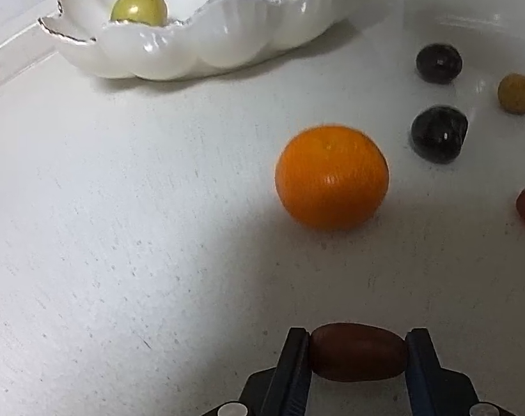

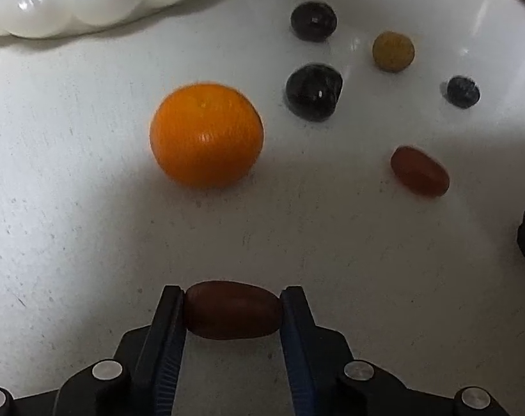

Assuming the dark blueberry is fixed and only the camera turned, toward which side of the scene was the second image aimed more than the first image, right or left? right
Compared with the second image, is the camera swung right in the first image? no
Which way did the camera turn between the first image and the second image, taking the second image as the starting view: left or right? left
